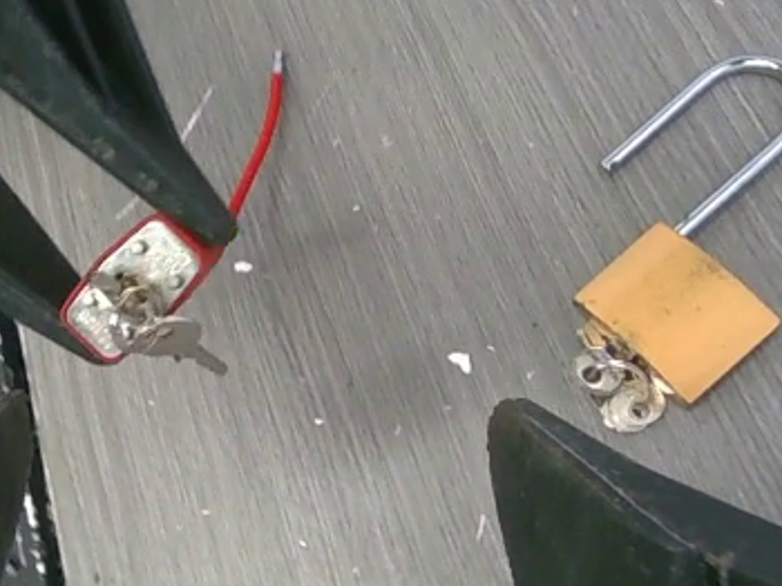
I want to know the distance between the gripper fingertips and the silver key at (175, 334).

43 mm

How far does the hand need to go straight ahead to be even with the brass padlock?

122 mm

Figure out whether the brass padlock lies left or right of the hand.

right

